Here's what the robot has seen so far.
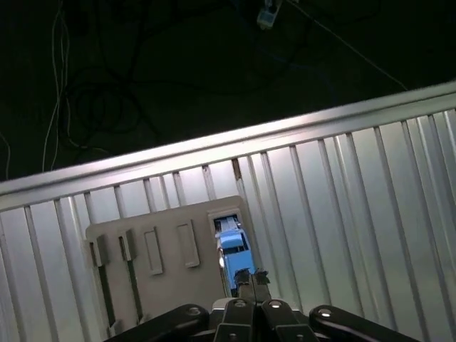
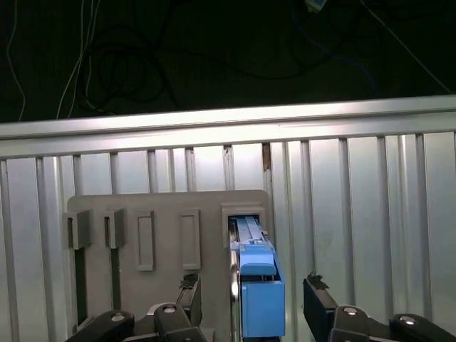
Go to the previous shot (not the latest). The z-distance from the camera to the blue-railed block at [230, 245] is 8.3 inches.
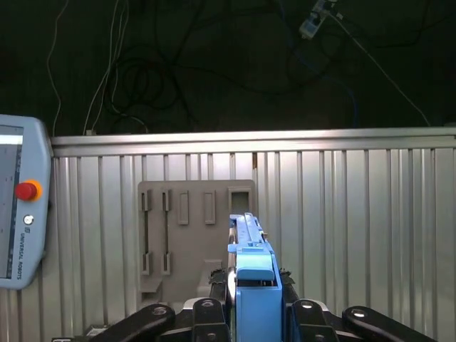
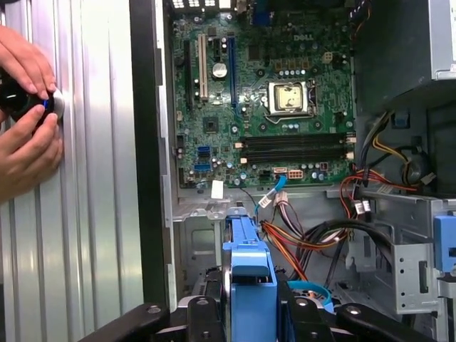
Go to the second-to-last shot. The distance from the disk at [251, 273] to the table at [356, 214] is 17.0 inches.
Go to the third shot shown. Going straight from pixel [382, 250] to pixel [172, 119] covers 42.2 inches.
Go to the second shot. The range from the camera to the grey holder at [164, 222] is 11.2 inches.
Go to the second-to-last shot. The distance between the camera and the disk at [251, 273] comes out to 5.2 inches.
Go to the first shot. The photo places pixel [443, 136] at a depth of 15.2 inches.
